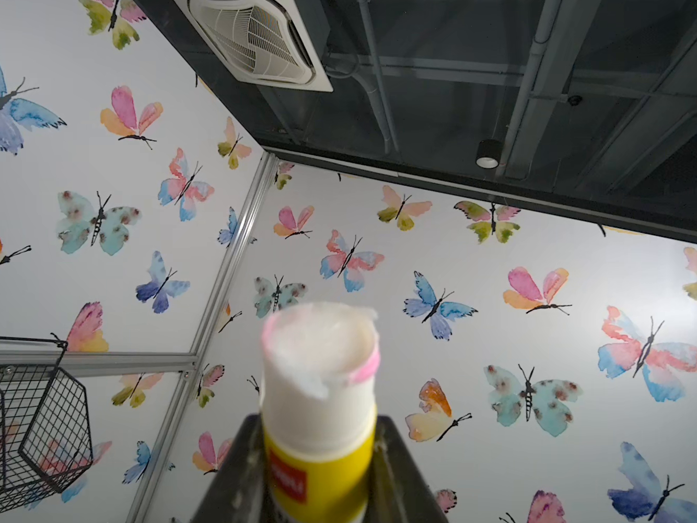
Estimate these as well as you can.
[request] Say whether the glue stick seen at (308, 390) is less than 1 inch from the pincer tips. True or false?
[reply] false
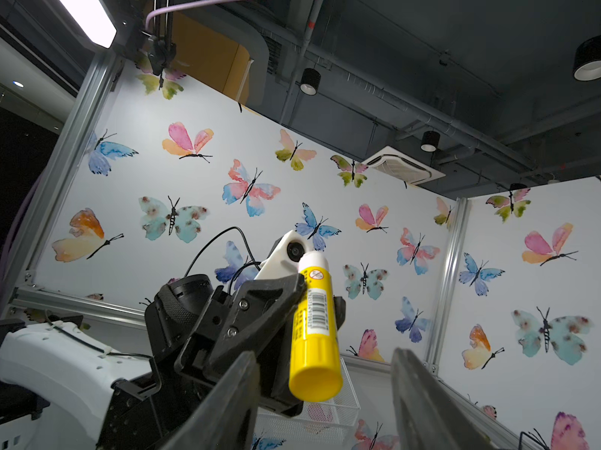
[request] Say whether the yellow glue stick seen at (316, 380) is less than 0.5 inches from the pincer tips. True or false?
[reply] false
